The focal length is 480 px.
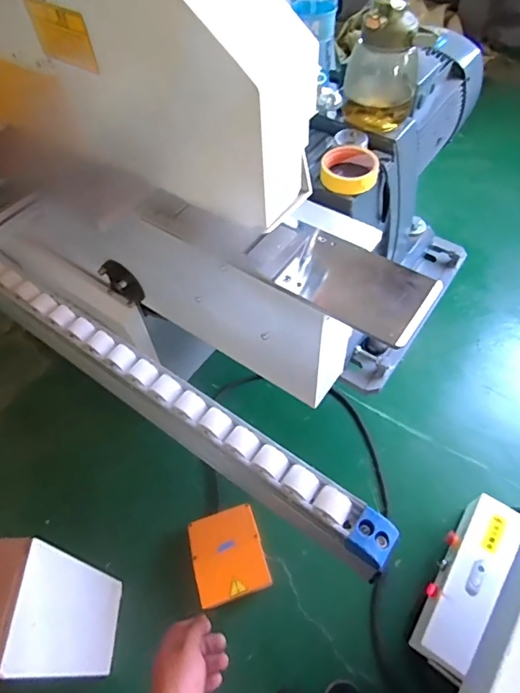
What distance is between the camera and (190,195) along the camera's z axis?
2.250 ft

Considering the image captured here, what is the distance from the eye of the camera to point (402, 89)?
789 mm

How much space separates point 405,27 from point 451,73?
1.461 ft

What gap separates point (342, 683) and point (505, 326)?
1.295 meters

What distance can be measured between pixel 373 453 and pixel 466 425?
0.340 metres

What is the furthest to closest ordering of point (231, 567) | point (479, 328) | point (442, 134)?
point (479, 328) → point (231, 567) → point (442, 134)

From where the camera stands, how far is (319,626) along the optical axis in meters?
1.274

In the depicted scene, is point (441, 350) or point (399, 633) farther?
point (441, 350)

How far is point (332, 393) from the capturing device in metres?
1.601

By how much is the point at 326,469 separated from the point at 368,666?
49.3cm

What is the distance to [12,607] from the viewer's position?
823mm

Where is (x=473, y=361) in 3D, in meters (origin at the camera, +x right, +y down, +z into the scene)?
(0.759, 0.052, 1.710)

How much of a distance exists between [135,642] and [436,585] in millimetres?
811

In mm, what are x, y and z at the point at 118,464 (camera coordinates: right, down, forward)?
(-409, 338, 1400)

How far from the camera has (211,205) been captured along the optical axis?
0.674 metres

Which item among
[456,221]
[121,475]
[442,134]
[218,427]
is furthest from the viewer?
[456,221]

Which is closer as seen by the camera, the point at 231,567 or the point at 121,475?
the point at 231,567

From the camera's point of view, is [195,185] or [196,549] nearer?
[195,185]

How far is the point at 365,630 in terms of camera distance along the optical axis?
50.74 inches

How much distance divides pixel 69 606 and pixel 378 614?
0.795 meters

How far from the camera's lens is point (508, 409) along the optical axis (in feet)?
5.350

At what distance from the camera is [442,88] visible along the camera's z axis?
1033 millimetres

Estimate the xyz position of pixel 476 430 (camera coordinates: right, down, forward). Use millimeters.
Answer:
(708, 274, 1588)
